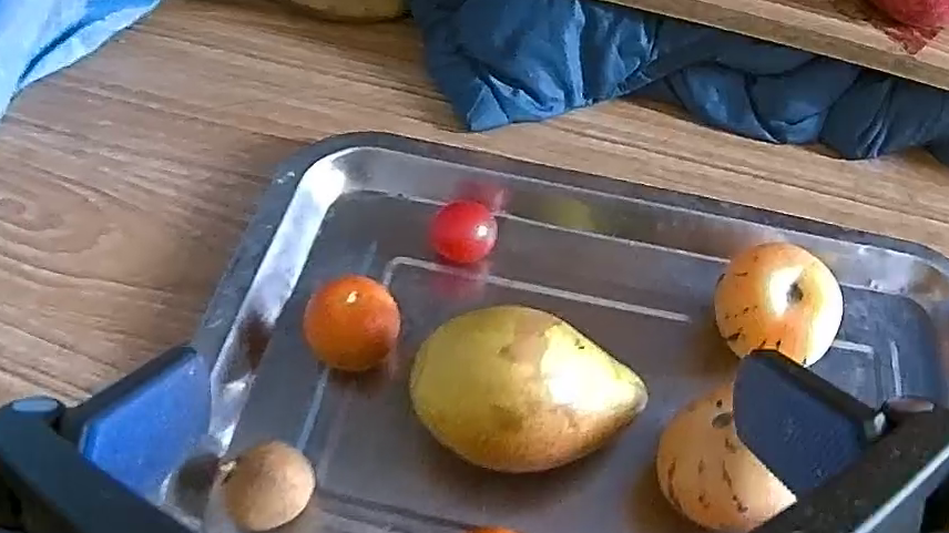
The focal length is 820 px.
If the arm picks up the small brown fruit at column 268, row 484 and sets it down on the cherry tomato at column 462, row 232, is its sideways motion in the image leftward? -> no
Measuring how far the striped melon-like fruit at column 710, row 464 is from the small orange fruit at column 351, row 320, with the tape's end hooked on the small orange fruit at column 351, row 320, which way does the tape run across the photo: left or right? -> right
When the striped melon-like fruit at column 710, row 464 is spotted after the cherry tomato at column 462, row 232 during a straight side-to-side glance across the photo, toward which side, right or left, is the glance moving? -> right
Would a computed width ratio of the small brown fruit at column 268, row 484 over the yellow pear at column 521, row 387 below one be a mistake? -> no
To nest the orange-yellow apple at column 778, row 304 onto the yellow pear at column 521, row 387, which horizontal direction must the orange-yellow apple at column 778, row 304 move as the camera sees it: right or left? -> left
